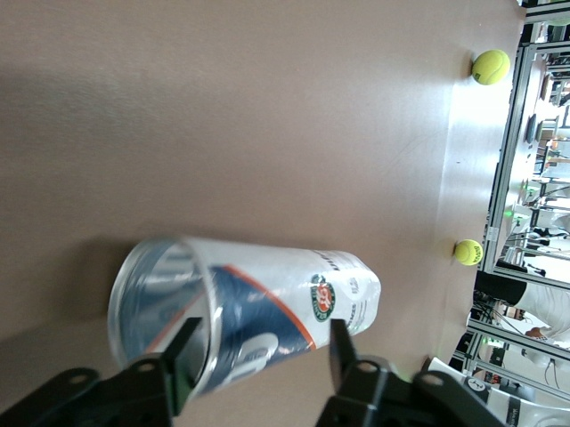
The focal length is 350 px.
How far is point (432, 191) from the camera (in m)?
0.653
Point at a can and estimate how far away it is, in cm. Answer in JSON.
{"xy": [265, 302], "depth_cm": 17.0}
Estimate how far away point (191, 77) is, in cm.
19.4
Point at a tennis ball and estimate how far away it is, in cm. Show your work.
Location: (492, 66)
Edges: (480, 56), (502, 78)
Size in the image = √((502 − 480)² + (78 − 56)²) = 31 px
Real size ≈ 6.4 cm
Depth = focal length × real size / size in the image = 350 × 6.4 / 31 = 72.3 cm
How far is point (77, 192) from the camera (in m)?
0.157
